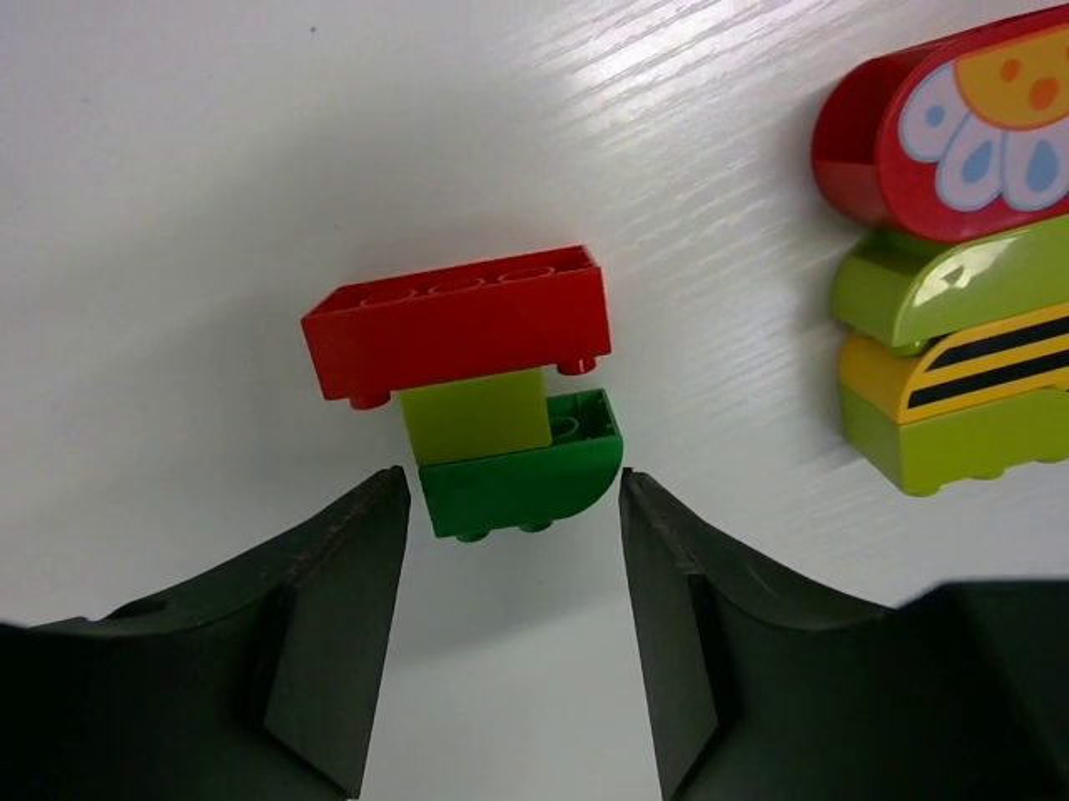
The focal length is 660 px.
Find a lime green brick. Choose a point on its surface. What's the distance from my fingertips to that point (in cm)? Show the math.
Where the fingertips would meet: pixel (511, 482), depth ≈ 14.9 cm
Lime green brick: pixel (491, 416), depth ≈ 14.5 cm
Ahead = object depth - fingertip depth = 14.5 - 14.9 = -0.4 cm
Right of the fingertips ≈ -0.4 cm
Down from the fingertips ≈ -1.5 cm
Total distance = √(ahead² + right² + down²) = √((-0.4)² + (-0.4)² + (-1.5)²) = 1.6 cm
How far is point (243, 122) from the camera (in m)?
0.149
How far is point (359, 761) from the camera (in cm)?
11.3
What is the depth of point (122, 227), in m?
0.157
